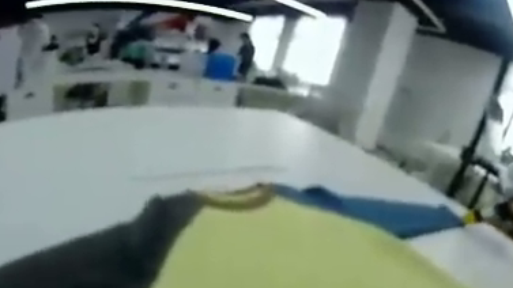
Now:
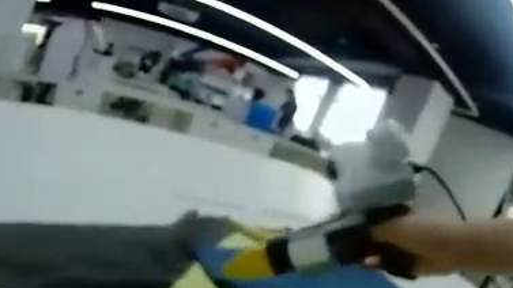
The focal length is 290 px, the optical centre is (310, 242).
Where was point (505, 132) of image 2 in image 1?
[476, 47]
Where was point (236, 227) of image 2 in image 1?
[202, 201]
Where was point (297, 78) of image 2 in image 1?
[251, 20]
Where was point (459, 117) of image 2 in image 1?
[425, 35]
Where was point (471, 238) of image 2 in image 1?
moved
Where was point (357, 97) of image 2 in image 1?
[315, 28]
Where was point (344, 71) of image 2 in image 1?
[299, 5]
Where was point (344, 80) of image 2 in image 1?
[300, 14]
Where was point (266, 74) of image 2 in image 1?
[218, 23]
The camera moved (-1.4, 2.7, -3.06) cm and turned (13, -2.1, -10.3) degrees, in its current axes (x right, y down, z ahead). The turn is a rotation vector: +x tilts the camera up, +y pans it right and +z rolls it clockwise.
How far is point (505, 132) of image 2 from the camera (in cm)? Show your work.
Same point in image 1: (476, 47)
Lens distortion: too large to triangulate
Depth ≈ 377.1 cm
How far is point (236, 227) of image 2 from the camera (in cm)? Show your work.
Same point in image 1: (202, 201)
Lens distortion: too large to triangulate
Depth ≈ 40.2 cm
